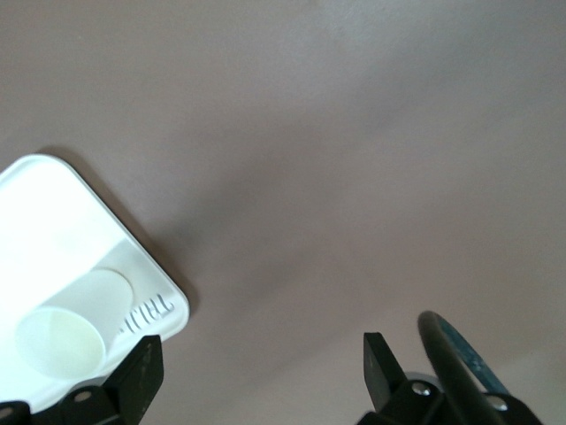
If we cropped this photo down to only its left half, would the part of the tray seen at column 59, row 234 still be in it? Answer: Yes
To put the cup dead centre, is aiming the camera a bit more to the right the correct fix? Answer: No
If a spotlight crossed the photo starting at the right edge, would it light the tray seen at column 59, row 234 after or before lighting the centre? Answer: After
